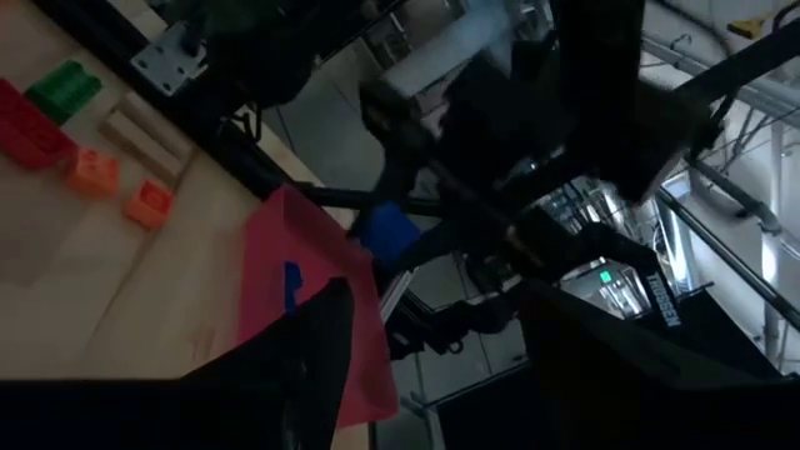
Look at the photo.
(1) Which vertical image direction gets the gripper lined up with the plastic brick @ (34,143)? Format: JSON
Solution: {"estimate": "up"}
(2) If we want the gripper closer to the wooden block @ (120,130), do we nudge it right or left? Format: JSON
Solution: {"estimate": "left"}
(3) Is it left or right that the plastic brick @ (34,143) needs to move in order to be horizontally centred in the image? Format: JSON
Solution: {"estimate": "right"}
(4) Identify the direction, left or right, in which the green block @ (63,93) must move to be horizontally centred in the picture. Format: JSON
Solution: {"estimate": "right"}
